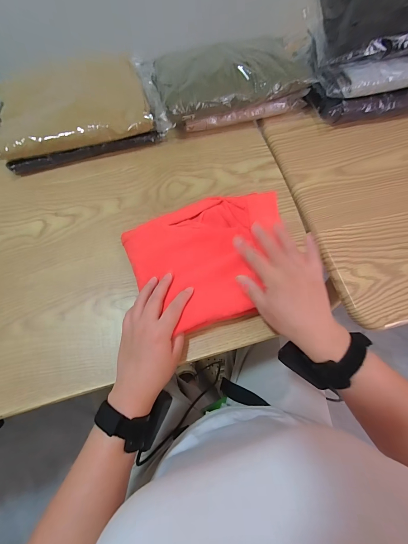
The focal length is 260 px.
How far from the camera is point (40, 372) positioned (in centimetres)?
34.5

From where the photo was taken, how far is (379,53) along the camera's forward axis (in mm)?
423

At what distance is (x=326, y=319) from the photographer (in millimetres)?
302

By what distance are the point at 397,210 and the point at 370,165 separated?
10.0 cm

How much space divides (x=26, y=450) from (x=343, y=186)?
1.302 metres

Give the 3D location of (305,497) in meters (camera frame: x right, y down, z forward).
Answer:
(0.072, 0.161, 0.183)

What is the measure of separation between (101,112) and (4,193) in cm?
22.1

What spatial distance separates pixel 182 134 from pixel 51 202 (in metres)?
0.276

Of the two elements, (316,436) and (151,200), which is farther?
(151,200)

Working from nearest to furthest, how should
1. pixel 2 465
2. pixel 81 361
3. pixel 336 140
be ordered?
1. pixel 81 361
2. pixel 336 140
3. pixel 2 465

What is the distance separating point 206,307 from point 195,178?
247 mm

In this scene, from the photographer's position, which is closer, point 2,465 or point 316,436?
point 316,436

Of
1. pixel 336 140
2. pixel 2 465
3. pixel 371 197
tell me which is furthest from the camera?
pixel 2 465

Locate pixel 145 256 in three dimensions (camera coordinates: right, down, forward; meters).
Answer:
(-0.085, -0.022, 0.373)

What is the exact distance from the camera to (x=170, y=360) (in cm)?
31.5

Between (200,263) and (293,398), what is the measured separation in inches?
13.51

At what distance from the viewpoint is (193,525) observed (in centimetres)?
18.4

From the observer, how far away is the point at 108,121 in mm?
446

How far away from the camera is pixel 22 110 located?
0.453 m

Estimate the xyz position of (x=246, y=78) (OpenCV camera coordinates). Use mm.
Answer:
(75, -340, 453)

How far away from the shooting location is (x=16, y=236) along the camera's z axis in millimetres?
416

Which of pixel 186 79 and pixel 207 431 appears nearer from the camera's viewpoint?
pixel 207 431

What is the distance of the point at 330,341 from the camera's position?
0.289 metres
